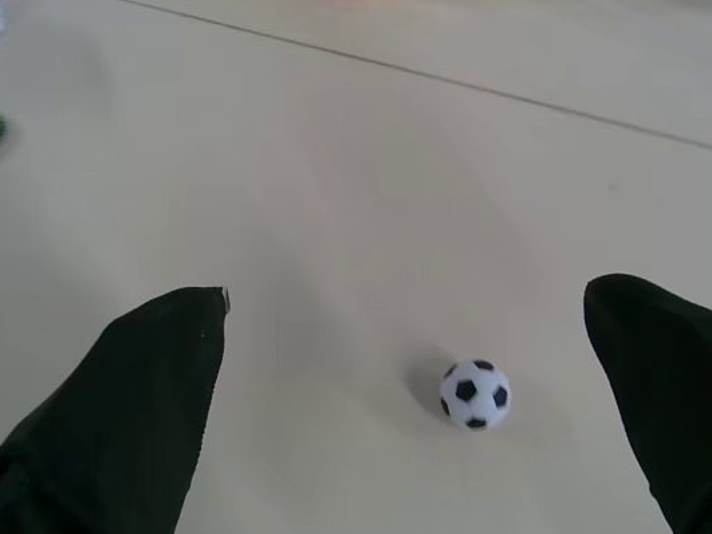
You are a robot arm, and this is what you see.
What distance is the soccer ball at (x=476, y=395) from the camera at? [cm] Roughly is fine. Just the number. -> 16
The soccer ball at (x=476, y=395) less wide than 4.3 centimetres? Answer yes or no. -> Yes
